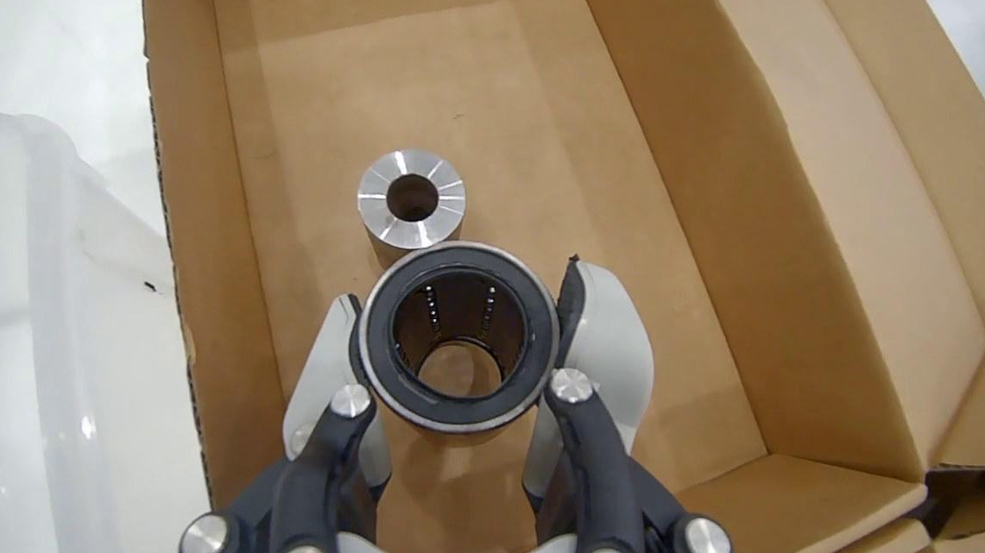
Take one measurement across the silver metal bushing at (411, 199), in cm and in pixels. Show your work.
Real size ~ 3.6 cm
Edges: (363, 219), (461, 179)
Size in pixels = sqrt((461 - 363)**2 + (219 - 179)**2) = 106 px
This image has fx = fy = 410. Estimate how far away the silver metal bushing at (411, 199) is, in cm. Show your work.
Distance = focal length * real size / size in pixels = 410 * 3.6 / 106 = 13.9 cm
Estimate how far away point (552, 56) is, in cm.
21.8
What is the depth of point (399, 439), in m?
0.171
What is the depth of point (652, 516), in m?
0.073
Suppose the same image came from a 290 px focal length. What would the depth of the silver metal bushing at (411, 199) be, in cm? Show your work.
Distance = focal length * real size / size in pixels = 290 * 3.6 / 106 = 9.8 cm
